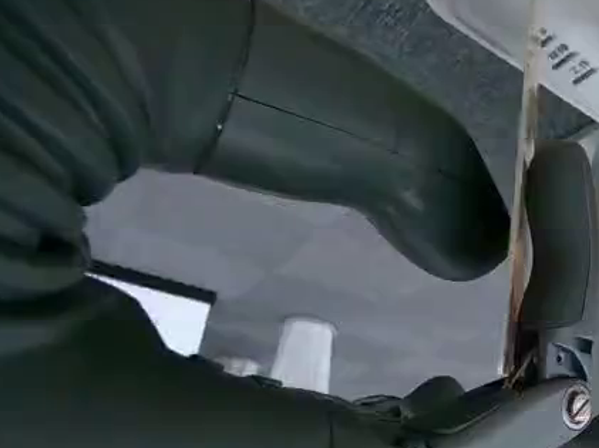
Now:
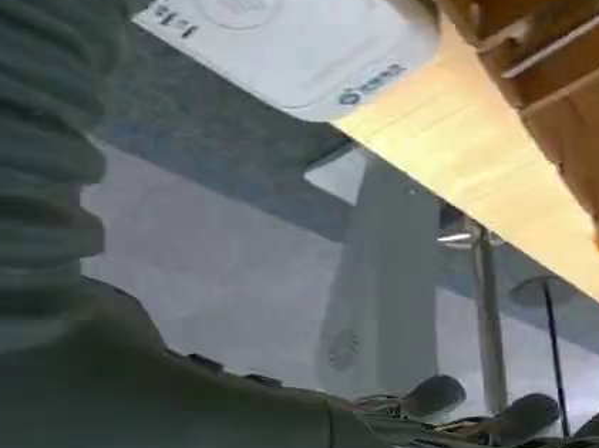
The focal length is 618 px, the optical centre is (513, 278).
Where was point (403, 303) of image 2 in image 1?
out of view
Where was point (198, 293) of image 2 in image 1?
[423, 274]
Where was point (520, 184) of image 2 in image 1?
out of view
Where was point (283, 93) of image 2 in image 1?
out of view
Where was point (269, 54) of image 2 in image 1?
out of view
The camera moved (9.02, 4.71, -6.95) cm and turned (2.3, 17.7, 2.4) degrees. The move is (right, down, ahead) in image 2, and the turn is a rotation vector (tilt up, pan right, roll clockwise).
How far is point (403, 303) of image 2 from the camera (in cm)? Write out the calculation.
In image 1: out of view, so can't triangulate
Depth ≈ 135.5 cm
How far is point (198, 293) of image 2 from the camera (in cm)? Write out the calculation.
In image 1: (423, 274)
Lens distortion: small
Without the rotation = (423, 274) rotated by (-2.3, -17.7, -2.4) degrees = (212, 308)
Disparity in y = 308 − 293 = 15 px
Pixels from centre = 308 − 278 = 30 px
Depth = (focal length × move down − pixels from centre × move ahead) / disparity = (618 × 4.71 − 30 × (-6.95)) / 15 = (2910.78 − (-208.5)) / 15 = 3119.28 / 15 = 208.0 cm
